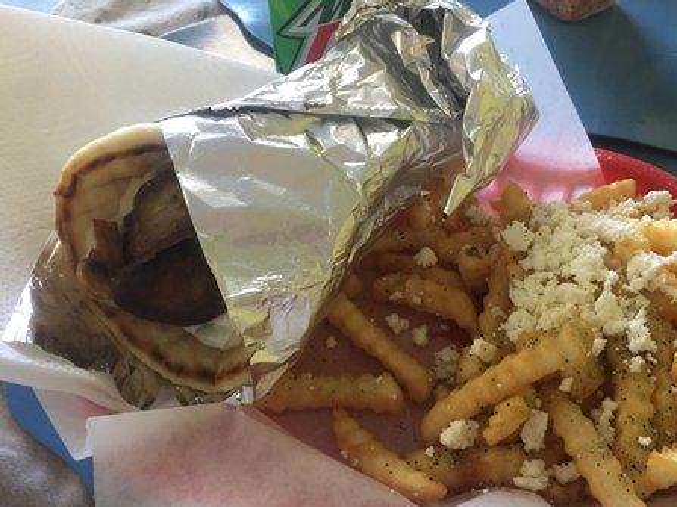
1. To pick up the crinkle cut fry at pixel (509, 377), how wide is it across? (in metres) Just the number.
0.013
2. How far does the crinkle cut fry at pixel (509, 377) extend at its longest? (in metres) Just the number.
0.072
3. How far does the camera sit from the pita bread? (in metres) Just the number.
0.509
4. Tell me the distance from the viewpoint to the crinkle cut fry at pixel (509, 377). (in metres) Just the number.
0.495
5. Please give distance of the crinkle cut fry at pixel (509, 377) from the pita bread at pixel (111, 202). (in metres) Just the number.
0.164
